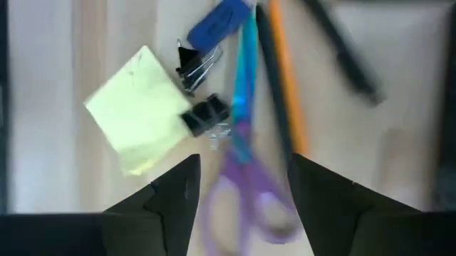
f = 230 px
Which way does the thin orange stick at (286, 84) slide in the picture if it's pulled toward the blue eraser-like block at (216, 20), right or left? Left
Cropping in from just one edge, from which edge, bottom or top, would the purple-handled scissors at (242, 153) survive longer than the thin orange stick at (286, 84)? Top
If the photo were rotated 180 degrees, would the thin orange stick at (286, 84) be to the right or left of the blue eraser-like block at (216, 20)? Left
